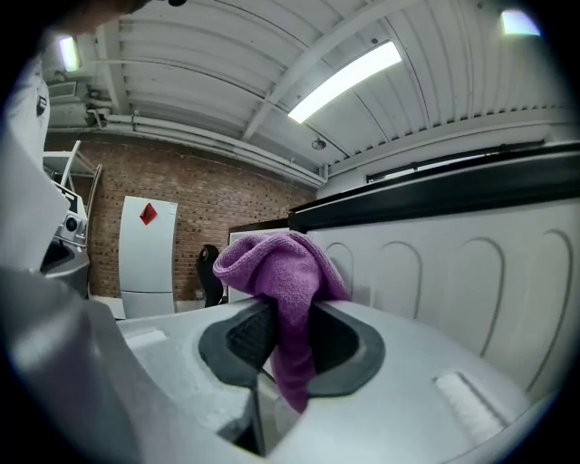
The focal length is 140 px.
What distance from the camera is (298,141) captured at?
203.8 centimetres

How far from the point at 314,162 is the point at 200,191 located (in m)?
2.141

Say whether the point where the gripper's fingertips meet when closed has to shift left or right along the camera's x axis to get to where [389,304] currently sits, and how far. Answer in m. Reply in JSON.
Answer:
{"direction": "right", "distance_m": 0.081}

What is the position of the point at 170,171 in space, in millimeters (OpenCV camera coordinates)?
(-1607, -761, 1374)

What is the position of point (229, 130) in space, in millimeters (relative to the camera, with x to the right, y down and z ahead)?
(-939, -1470, 1680)

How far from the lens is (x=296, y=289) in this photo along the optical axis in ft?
0.264

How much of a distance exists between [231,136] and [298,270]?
2362 mm

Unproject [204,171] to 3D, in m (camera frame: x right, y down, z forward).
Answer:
(-1.249, -0.816, 1.658)

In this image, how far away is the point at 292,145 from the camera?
213.1 centimetres

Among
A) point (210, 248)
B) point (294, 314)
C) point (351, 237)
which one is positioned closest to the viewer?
point (294, 314)

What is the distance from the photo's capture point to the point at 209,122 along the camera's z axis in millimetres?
1482

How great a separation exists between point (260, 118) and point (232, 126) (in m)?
0.598

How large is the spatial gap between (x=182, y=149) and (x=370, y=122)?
2639 millimetres

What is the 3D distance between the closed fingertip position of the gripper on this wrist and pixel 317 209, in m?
0.091

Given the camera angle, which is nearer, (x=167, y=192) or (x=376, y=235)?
(x=376, y=235)

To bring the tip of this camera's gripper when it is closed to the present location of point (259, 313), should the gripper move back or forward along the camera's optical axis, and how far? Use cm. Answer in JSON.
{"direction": "back", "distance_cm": 3.6}

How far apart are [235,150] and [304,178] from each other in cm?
133.4

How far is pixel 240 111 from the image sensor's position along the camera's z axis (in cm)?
138.5

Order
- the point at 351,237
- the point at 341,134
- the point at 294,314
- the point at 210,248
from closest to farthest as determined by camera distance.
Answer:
1. the point at 294,314
2. the point at 351,237
3. the point at 210,248
4. the point at 341,134

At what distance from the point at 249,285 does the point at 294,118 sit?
5.349 feet

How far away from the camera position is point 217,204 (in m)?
1.771

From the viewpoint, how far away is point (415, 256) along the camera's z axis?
7.5cm

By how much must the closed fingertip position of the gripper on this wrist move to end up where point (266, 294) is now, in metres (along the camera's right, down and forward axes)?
(-0.010, -0.009, -0.020)

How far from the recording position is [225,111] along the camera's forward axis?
134.6 centimetres

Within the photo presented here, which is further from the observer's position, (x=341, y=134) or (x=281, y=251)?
(x=341, y=134)

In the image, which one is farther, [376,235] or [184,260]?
[184,260]

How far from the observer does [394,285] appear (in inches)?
3.31
